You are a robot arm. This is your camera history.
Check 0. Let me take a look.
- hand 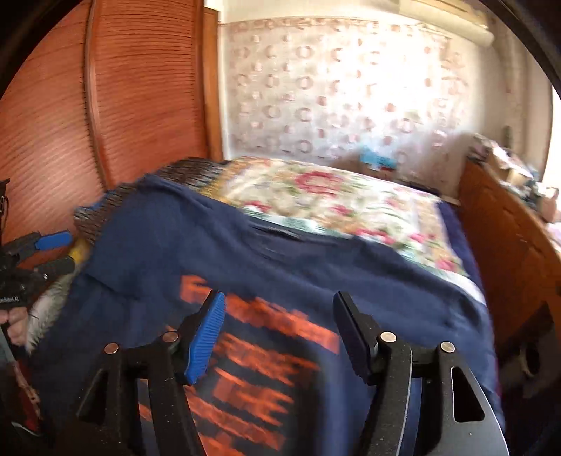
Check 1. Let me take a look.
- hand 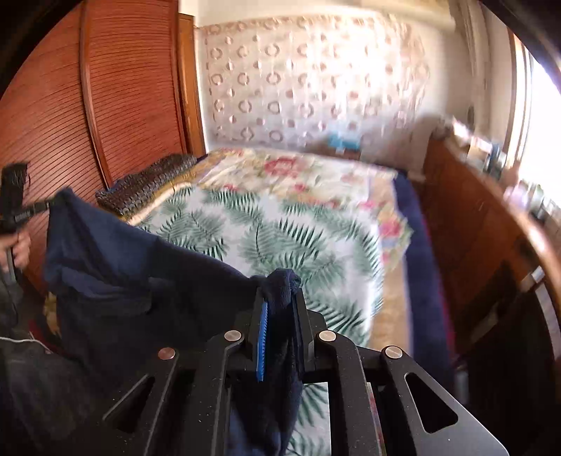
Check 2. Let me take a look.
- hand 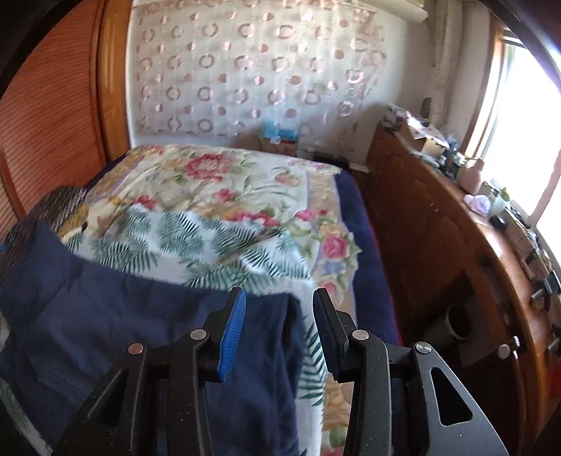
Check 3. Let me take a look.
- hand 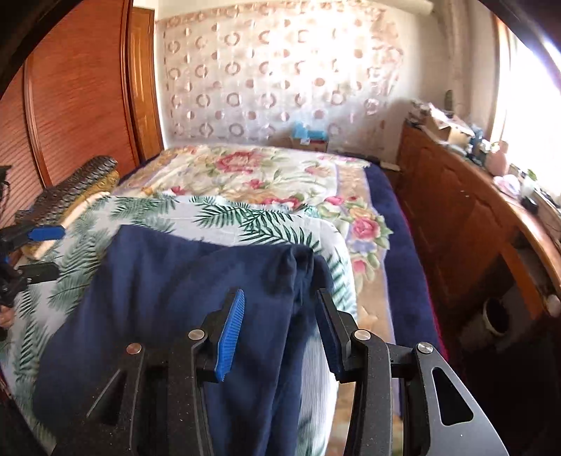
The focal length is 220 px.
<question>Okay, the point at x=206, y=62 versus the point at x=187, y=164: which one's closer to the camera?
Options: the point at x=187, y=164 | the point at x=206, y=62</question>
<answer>the point at x=187, y=164</answer>
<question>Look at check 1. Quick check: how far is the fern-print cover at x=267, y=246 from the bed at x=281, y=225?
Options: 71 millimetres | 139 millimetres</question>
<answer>71 millimetres</answer>
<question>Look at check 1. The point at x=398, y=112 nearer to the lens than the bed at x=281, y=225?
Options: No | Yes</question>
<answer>No</answer>
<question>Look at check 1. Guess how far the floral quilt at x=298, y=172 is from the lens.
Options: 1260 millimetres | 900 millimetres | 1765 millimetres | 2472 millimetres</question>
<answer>1260 millimetres</answer>
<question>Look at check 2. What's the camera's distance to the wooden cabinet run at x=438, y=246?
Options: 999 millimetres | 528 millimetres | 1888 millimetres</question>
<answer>999 millimetres</answer>
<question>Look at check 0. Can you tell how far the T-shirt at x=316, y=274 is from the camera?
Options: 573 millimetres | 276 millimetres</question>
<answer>276 millimetres</answer>
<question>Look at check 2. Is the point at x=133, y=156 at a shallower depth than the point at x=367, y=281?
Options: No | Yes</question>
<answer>No</answer>
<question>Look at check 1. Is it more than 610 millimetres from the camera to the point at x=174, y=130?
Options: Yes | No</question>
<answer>Yes</answer>
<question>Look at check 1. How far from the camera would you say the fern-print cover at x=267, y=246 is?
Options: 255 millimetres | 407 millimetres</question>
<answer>407 millimetres</answer>
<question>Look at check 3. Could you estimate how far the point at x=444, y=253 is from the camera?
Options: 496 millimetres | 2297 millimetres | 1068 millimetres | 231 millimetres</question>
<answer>1068 millimetres</answer>
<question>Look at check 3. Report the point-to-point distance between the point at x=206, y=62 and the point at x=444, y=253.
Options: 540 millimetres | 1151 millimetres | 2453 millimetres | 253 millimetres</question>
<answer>2453 millimetres</answer>
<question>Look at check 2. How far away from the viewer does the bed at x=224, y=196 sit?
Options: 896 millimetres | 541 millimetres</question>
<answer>896 millimetres</answer>
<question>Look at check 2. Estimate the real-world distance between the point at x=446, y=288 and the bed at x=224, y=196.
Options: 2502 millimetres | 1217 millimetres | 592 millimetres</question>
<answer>1217 millimetres</answer>
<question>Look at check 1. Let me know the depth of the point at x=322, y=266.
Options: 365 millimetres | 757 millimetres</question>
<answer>365 millimetres</answer>
